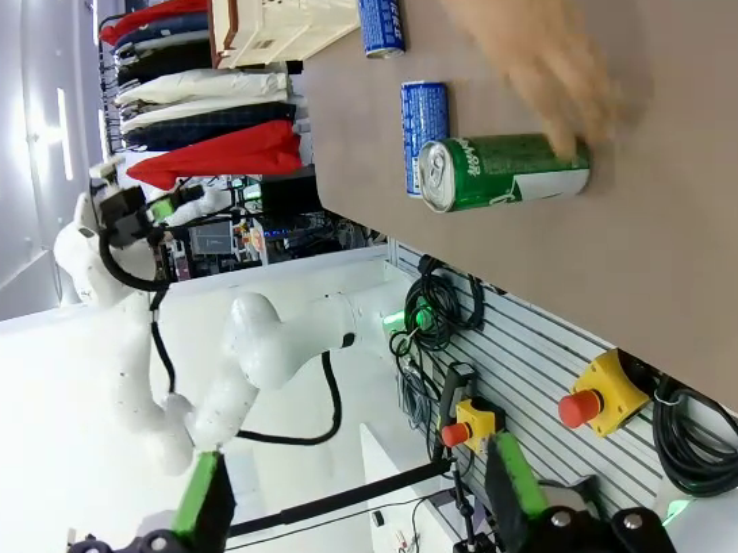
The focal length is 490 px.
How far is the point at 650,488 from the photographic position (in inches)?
18.77

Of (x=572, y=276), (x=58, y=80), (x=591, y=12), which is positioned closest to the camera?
(x=591, y=12)

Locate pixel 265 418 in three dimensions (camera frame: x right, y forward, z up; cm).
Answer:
(-45.4, 203.2, -61.8)

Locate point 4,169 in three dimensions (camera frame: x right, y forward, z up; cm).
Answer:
(-278.8, 292.4, 86.3)

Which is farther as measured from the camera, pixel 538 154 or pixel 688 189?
pixel 538 154

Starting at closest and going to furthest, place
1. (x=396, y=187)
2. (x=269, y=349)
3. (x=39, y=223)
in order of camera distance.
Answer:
(x=396, y=187)
(x=269, y=349)
(x=39, y=223)

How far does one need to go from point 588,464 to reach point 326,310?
1.980 ft

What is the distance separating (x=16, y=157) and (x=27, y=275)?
3.269 feet

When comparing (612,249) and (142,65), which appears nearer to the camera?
(612,249)

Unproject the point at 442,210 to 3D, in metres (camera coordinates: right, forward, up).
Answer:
(0.052, 0.336, 0.047)

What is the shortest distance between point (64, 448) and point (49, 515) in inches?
16.27

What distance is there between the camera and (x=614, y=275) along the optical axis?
35.5 centimetres

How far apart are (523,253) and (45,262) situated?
4402mm

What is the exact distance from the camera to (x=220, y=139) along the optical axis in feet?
6.19

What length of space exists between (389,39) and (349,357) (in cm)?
168.4

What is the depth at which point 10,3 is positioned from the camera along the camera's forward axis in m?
2.88

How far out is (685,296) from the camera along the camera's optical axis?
0.29m

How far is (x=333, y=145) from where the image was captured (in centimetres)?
95.1

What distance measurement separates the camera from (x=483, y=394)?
2.773 ft

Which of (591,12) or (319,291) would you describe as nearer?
(591,12)

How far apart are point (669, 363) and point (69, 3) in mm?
7239

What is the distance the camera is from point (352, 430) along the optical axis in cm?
218.6

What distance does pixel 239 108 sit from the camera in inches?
74.58
